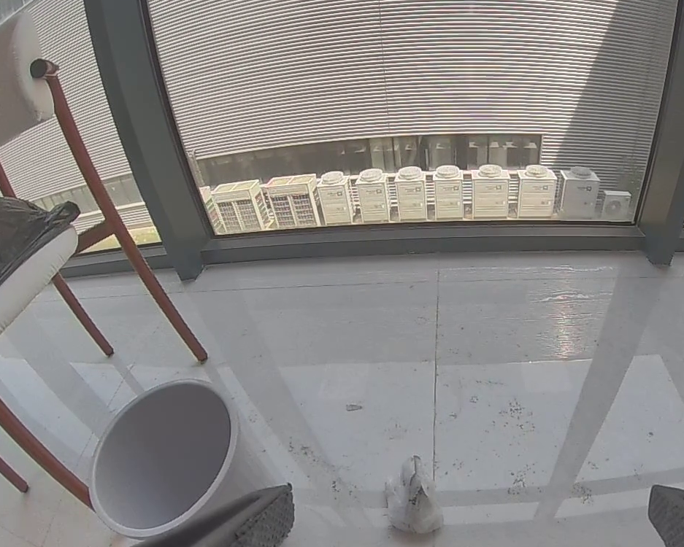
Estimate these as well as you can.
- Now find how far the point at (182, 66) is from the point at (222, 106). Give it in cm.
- Around 16.9 cm.
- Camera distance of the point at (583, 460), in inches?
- Around 19.8 in.
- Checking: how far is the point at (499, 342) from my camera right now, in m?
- Around 0.777 m.
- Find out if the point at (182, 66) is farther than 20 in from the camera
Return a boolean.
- True
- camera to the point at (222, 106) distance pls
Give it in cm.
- Around 110.6 cm.
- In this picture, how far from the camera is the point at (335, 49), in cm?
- Around 94.3 cm.
